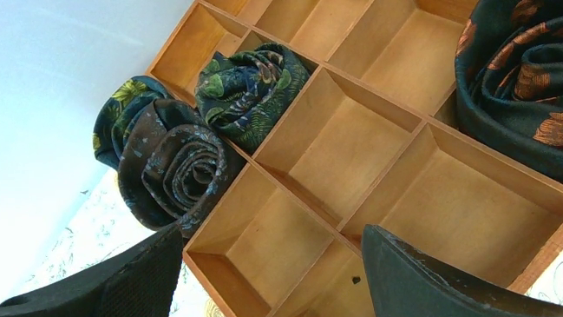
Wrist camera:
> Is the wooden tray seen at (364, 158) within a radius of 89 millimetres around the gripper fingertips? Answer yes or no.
no
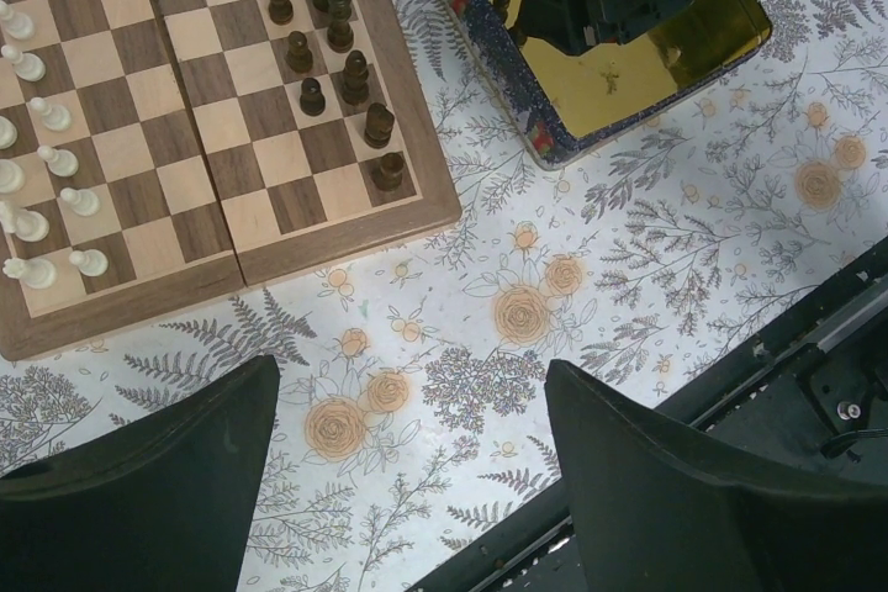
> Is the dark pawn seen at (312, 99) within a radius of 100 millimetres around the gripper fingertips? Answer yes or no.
no
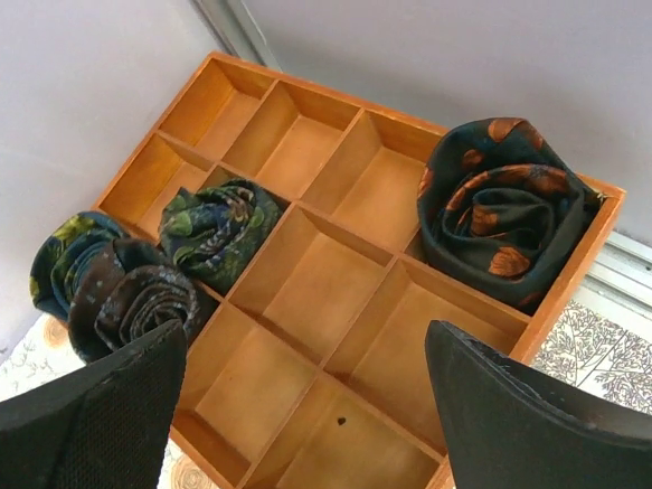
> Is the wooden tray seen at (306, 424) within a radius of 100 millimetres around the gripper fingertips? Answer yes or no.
no
